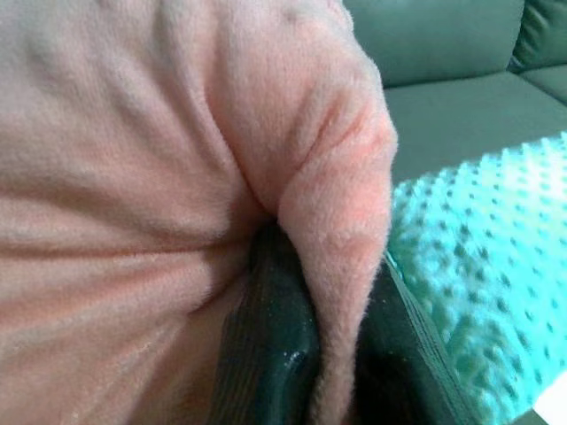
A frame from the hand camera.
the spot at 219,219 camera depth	8.3 cm
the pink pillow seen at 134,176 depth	7.6 cm
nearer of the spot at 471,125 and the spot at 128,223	The spot at 128,223
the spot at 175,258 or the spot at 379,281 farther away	The spot at 175,258
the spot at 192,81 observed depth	7.4 cm
